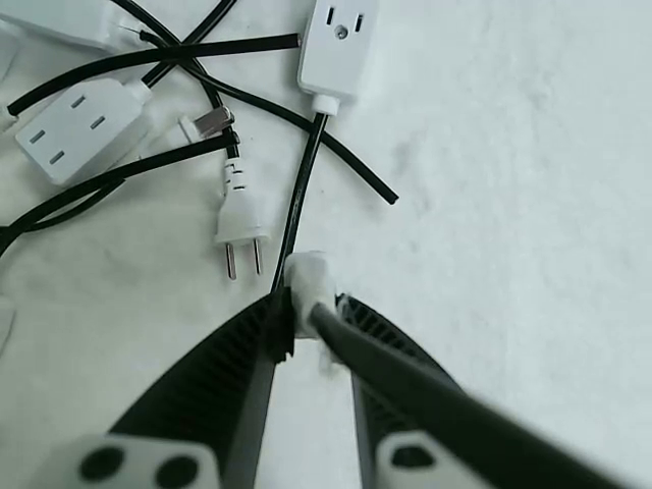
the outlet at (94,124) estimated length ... 5.5 centimetres.
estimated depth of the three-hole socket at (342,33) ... 18.9 centimetres.
